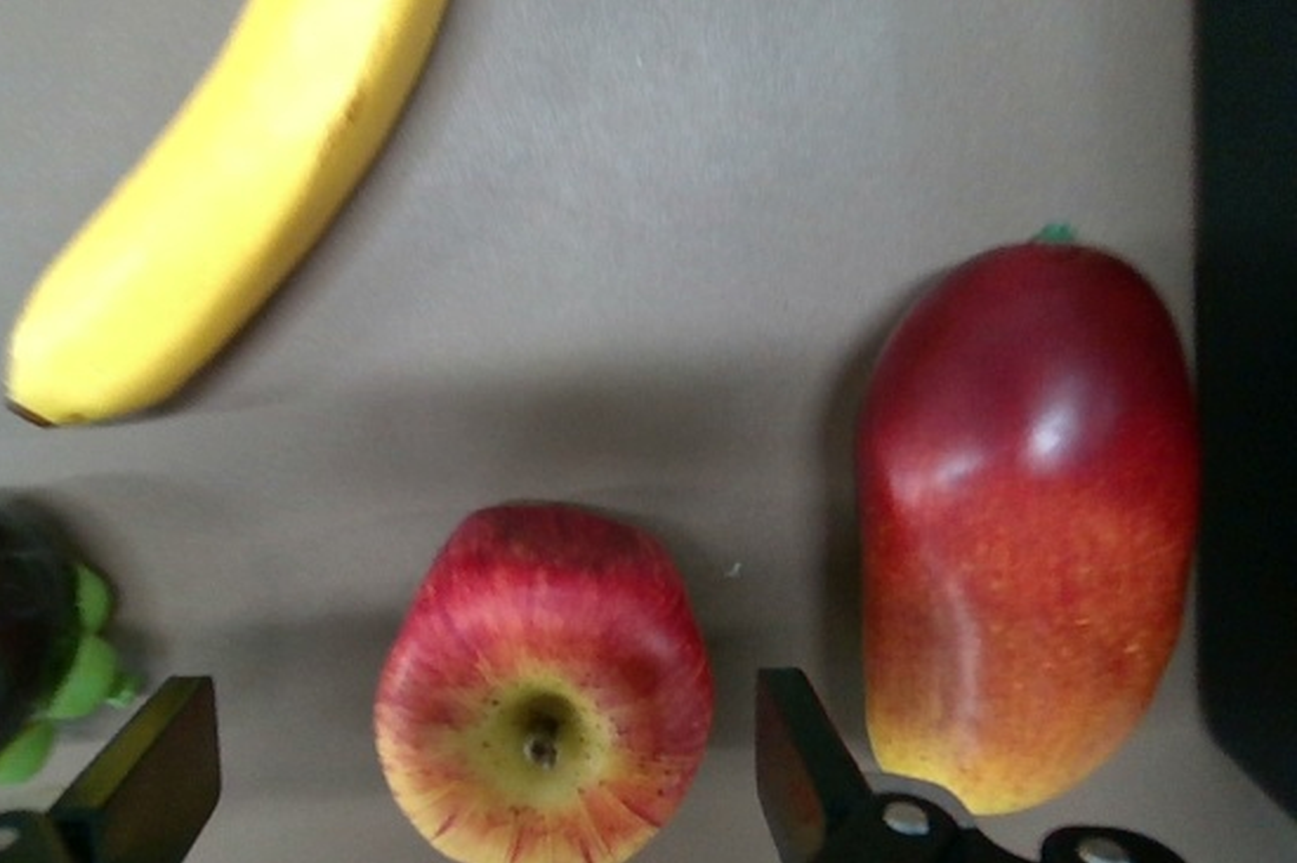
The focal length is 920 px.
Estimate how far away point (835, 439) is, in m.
0.217
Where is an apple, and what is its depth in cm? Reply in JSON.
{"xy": [545, 696], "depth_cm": 16.8}
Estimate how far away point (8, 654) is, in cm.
18.9
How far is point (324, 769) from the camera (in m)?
0.230
